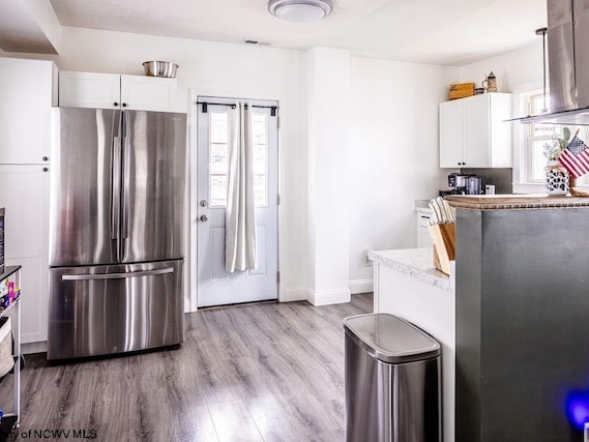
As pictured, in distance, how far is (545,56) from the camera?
4.23 metres

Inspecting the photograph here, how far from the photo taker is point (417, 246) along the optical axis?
5.29 metres

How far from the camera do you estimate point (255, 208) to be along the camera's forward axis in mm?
4562

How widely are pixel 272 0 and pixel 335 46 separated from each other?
1.33m

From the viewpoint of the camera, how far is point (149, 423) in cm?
231

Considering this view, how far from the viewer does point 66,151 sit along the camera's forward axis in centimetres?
309

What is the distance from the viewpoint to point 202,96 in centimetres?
434

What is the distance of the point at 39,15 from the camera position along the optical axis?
120 inches

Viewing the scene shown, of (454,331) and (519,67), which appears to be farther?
(519,67)

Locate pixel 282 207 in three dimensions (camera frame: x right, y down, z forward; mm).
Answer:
(-136, -148, 4680)

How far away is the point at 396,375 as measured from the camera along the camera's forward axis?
5.11 ft

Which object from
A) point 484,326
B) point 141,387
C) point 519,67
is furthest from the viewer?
point 519,67

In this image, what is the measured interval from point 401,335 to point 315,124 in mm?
3138

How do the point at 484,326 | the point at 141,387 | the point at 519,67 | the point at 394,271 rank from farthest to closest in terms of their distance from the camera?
1. the point at 519,67
2. the point at 141,387
3. the point at 394,271
4. the point at 484,326

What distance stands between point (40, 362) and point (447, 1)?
13.5 ft

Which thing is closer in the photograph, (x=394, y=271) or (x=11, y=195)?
(x=394, y=271)

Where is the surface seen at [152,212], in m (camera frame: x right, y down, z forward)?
(-1.10, -0.06, 3.29)

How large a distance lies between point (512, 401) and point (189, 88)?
12.6 feet

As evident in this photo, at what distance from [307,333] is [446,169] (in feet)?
10.1

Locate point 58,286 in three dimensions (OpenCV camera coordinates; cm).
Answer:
(-172, 48, 310)

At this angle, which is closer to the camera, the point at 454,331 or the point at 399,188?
the point at 454,331

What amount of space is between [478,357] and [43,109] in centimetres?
330

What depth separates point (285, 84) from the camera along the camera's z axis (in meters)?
4.64
